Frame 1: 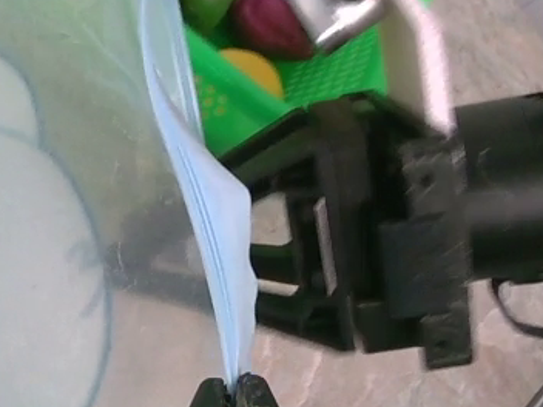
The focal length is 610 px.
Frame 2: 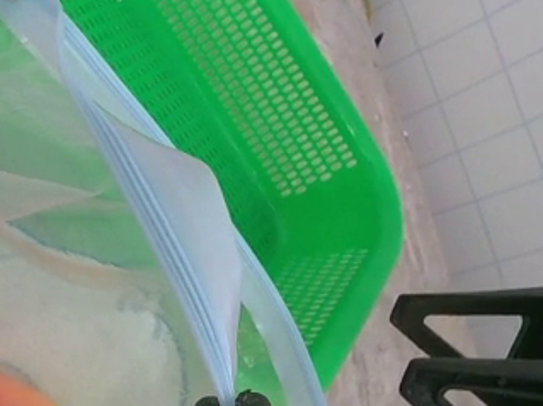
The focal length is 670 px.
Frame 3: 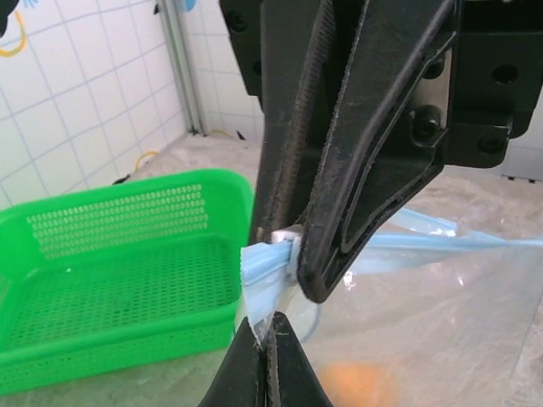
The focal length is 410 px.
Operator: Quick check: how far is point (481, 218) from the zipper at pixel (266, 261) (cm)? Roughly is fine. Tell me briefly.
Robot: roughly 58 cm
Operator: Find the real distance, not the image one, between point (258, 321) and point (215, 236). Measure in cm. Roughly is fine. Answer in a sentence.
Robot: It's about 52 cm.
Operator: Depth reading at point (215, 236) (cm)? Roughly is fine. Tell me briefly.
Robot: 60 cm from the camera.
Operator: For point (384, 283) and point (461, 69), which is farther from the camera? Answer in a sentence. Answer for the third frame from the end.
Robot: It would be point (461, 69).
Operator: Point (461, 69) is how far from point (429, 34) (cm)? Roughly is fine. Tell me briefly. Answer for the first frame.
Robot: Estimated: 40 cm.
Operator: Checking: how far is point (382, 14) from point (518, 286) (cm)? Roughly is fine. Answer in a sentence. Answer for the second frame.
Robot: The distance is about 41 cm.
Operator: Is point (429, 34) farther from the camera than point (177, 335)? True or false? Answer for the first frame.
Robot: false
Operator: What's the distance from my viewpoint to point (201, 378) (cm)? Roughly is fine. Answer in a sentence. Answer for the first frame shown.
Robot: I'd estimate 29 cm.
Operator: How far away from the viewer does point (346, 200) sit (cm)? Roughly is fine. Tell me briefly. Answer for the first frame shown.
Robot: Somewhere near 16 cm.
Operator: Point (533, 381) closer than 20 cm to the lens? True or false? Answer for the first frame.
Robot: false
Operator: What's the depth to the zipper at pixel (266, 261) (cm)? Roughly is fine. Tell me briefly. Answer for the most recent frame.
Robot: Estimated at 9 cm.
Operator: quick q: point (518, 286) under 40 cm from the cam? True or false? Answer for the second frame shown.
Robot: false
